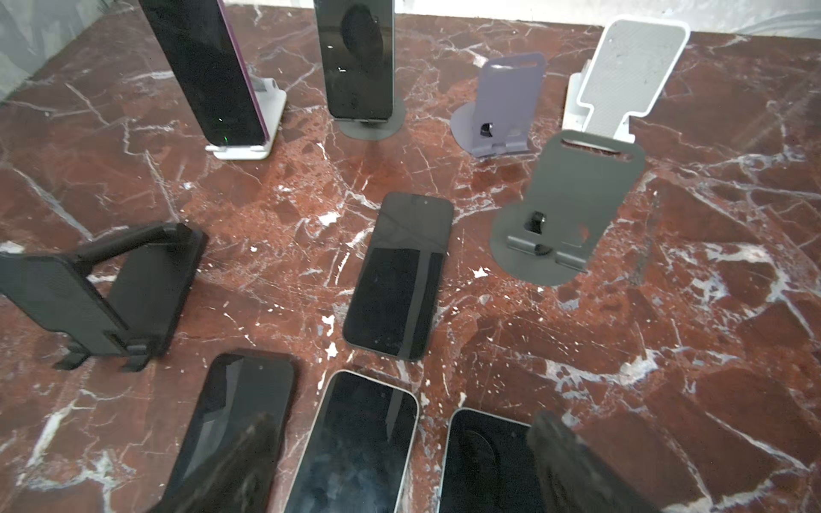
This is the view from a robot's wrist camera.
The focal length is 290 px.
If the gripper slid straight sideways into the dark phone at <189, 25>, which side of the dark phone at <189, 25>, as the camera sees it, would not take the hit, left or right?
Left.
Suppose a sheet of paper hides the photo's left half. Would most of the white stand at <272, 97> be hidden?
Yes.
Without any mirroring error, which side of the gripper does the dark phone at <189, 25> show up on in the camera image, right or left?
Left.
